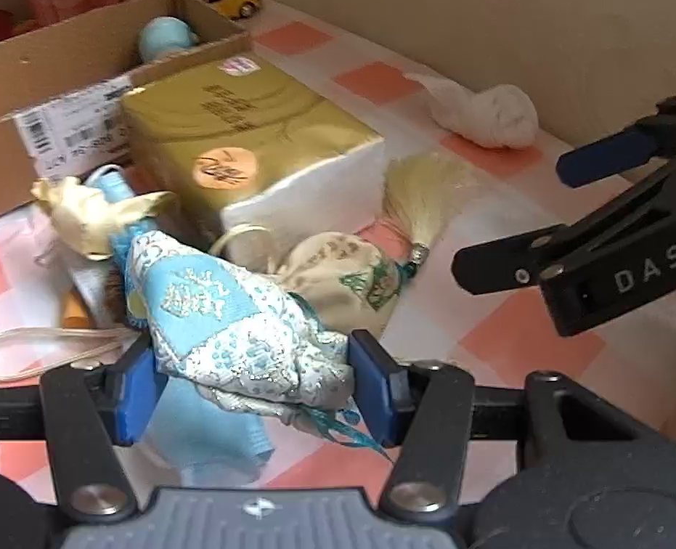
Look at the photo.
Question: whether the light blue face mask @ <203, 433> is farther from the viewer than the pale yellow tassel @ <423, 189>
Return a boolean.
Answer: False

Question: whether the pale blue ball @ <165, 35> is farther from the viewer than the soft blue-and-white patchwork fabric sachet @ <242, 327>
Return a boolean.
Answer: True

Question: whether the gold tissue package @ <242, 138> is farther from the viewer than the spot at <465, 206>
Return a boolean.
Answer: False

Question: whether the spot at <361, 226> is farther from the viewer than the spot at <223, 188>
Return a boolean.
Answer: True

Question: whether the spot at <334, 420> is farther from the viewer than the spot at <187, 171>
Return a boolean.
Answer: False

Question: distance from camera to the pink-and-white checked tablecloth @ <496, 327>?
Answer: Approx. 25.9 cm

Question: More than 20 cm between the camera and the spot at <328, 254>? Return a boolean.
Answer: True

